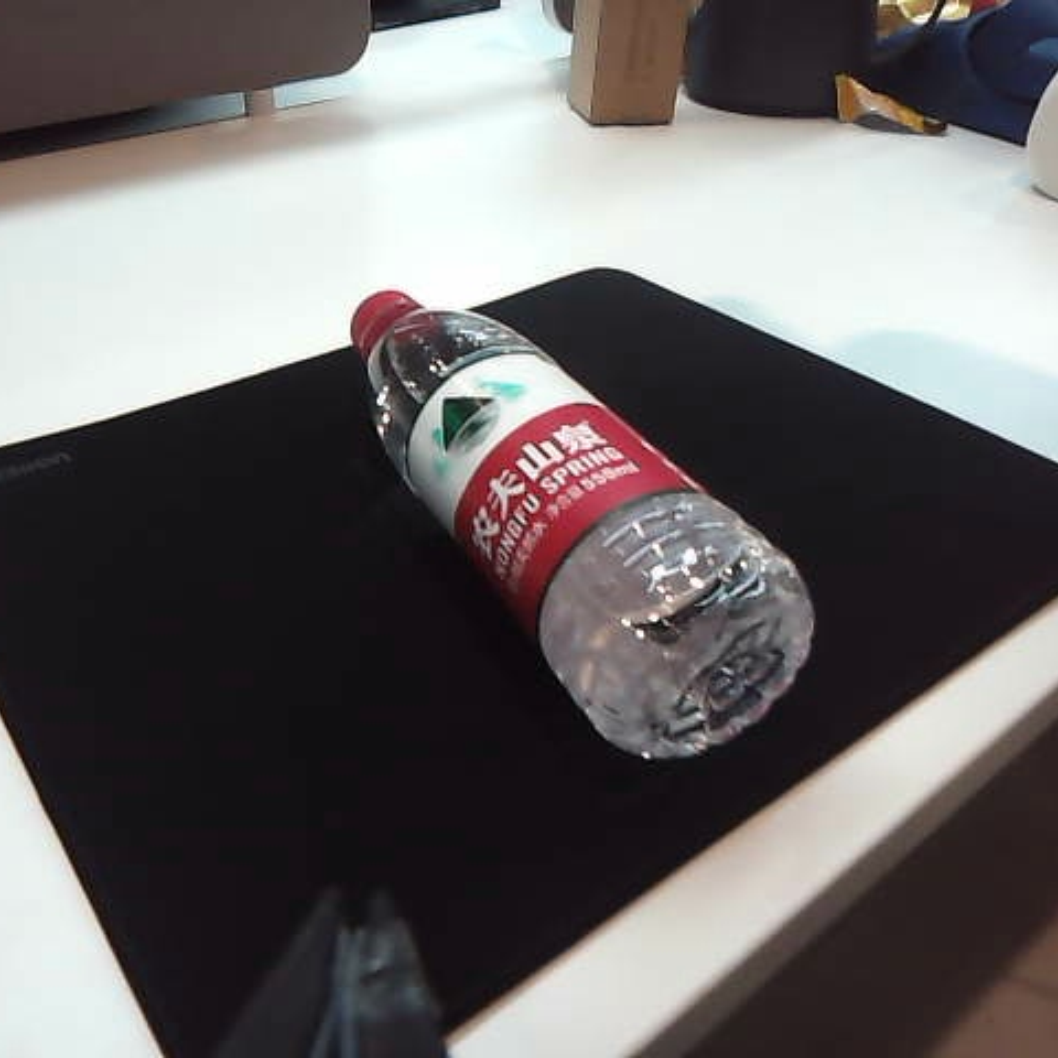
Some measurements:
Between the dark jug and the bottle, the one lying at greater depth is the dark jug.
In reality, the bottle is 6.0 centimeters wide.
